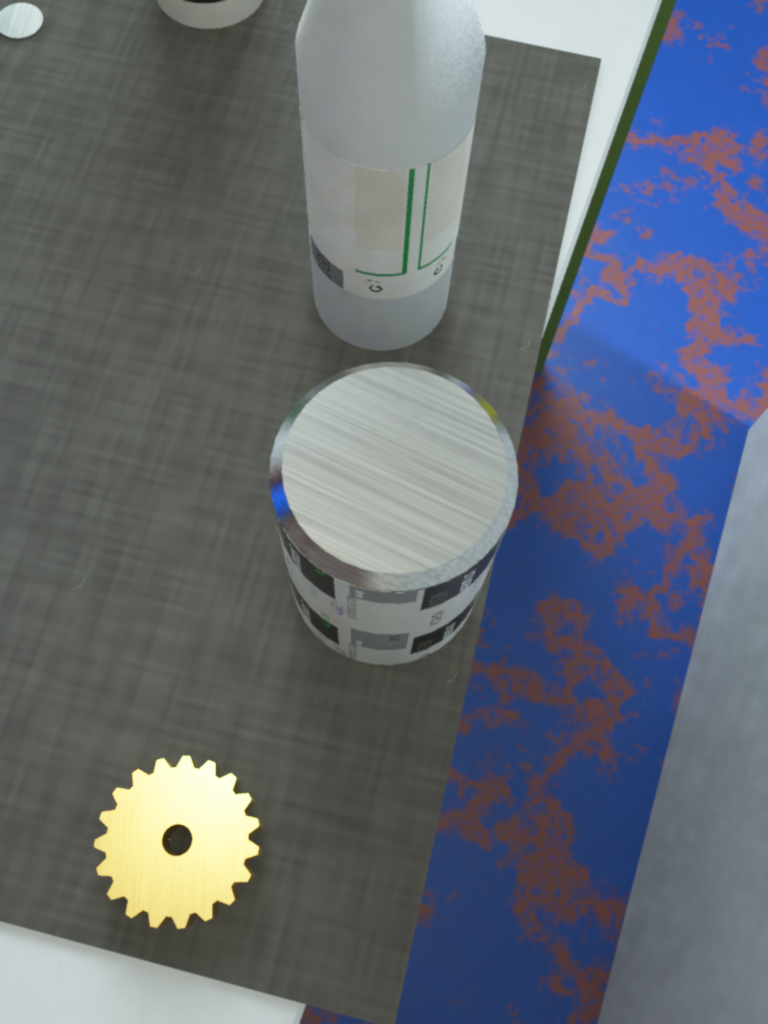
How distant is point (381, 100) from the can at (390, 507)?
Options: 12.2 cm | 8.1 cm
12.2 cm
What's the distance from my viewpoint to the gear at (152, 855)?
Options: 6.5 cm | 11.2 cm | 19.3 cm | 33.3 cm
33.3 cm
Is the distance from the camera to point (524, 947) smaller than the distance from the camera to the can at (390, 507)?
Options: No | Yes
No
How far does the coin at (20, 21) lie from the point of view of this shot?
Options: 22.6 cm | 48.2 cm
48.2 cm
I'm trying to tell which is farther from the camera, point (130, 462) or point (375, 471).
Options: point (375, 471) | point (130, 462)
point (130, 462)
